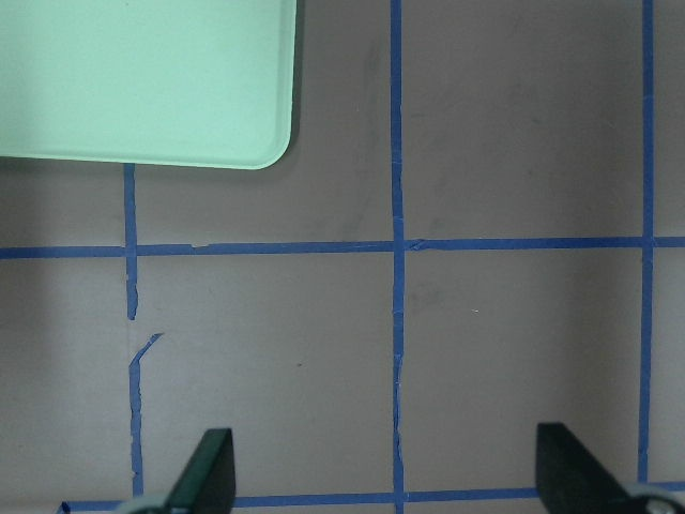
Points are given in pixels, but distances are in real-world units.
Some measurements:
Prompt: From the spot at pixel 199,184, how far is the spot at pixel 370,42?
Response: 8.0 inches.

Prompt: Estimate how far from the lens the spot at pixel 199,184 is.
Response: 17.9 inches.

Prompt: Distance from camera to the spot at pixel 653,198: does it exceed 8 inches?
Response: Yes.

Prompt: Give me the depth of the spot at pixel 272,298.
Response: 18.1 inches.

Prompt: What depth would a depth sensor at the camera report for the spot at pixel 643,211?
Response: 18.4 inches.

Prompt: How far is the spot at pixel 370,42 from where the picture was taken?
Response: 17.9 inches.

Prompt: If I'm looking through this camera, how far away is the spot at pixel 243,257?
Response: 18.0 inches.

